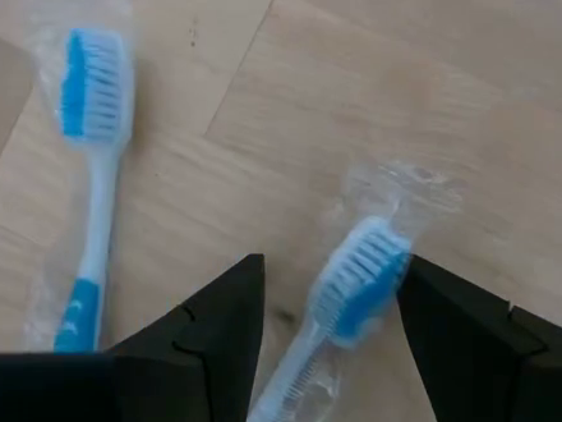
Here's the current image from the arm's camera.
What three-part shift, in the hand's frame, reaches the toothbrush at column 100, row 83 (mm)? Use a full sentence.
For the tool tip to get to the toothbrush at column 100, row 83, move it 57 millimetres to the left, 47 millimetres up and 7 millimetres forward.
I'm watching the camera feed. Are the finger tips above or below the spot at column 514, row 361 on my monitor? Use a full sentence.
In the photo, the finger tips are above the spot at column 514, row 361.
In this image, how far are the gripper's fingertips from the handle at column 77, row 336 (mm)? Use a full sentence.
The straight-line distance between the gripper tips and the handle at column 77, row 336 is 67 millimetres.
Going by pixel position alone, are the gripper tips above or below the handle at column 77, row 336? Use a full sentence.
The gripper tips appear above the handle at column 77, row 336 in the image.
